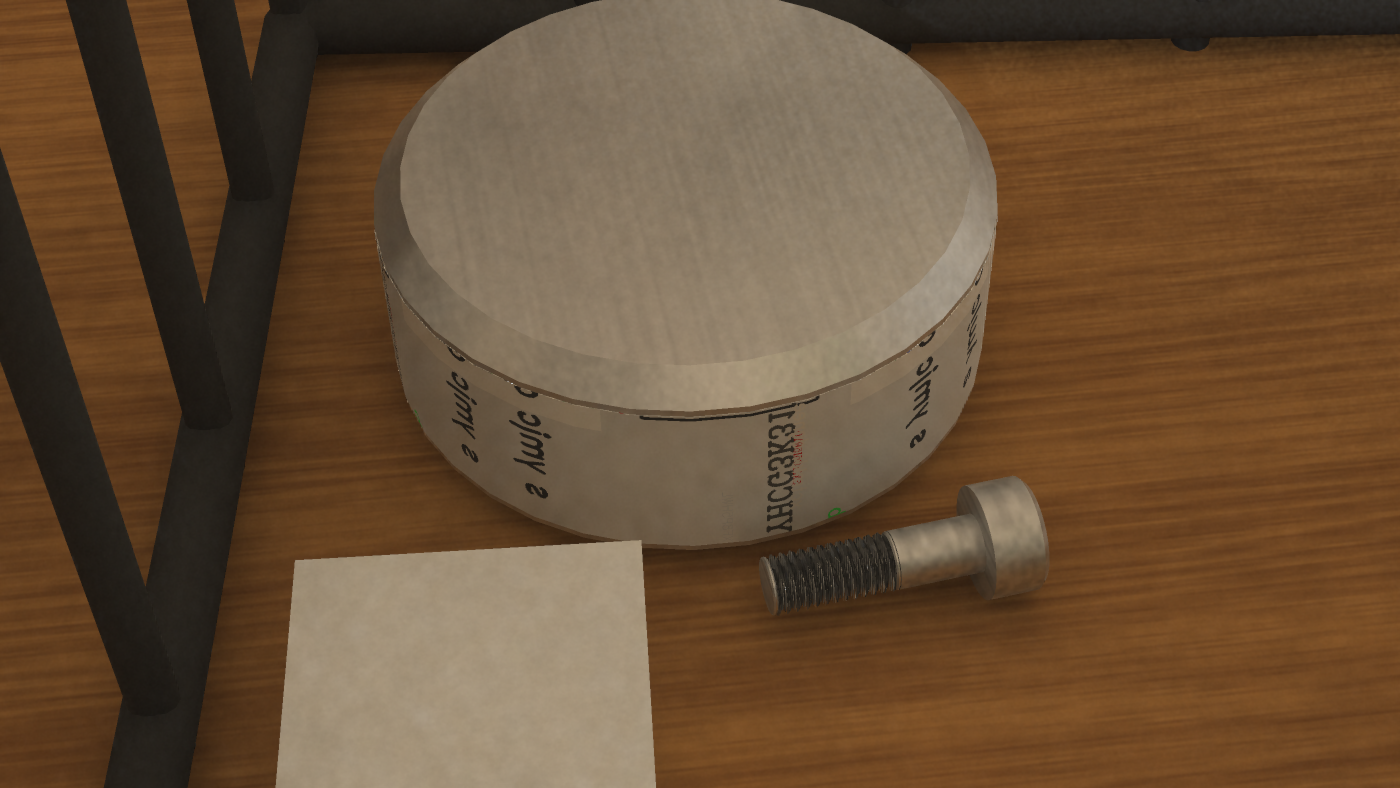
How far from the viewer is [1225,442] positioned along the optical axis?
295 millimetres

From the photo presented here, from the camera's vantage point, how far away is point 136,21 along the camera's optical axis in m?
0.365

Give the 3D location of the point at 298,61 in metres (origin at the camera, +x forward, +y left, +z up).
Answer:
(0.341, 0.065, 0.054)

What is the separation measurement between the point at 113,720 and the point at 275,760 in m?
0.022

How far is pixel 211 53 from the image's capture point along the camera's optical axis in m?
0.296

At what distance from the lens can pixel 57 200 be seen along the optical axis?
33.3 centimetres

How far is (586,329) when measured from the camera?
263 millimetres

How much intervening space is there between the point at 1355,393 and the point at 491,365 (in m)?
0.126

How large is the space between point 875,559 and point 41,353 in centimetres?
10.9

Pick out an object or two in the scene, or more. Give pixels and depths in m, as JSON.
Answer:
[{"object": "bolt", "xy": [924, 553], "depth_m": 0.269}]

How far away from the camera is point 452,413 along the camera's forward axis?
10.95 inches

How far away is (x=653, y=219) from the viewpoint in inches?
10.88

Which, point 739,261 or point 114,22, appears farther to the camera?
point 739,261

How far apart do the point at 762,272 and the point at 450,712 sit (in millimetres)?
78

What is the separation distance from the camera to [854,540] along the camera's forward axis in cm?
27.2

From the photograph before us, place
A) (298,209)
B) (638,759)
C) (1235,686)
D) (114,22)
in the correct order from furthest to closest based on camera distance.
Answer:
1. (298,209)
2. (1235,686)
3. (114,22)
4. (638,759)

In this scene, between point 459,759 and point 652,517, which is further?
point 652,517

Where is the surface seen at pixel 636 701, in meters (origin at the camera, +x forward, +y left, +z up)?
(0.220, 0.007, -0.032)
